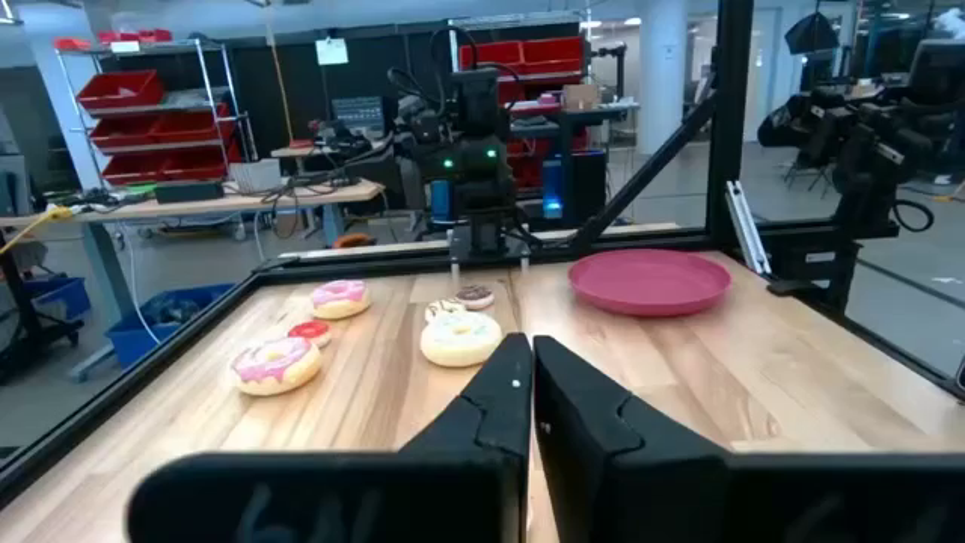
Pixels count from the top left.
- After a 60 centimetres push forward along its pointing axis, is the end effector still shy of the white donut seen at x=463, y=334?
(A) No
(B) Yes
- A
- Could you work out how far sideways the hand must move to line up with the white donut seen at x=463, y=334?
(A) right: 3.6 centimetres
(B) left: 3.6 centimetres
- B
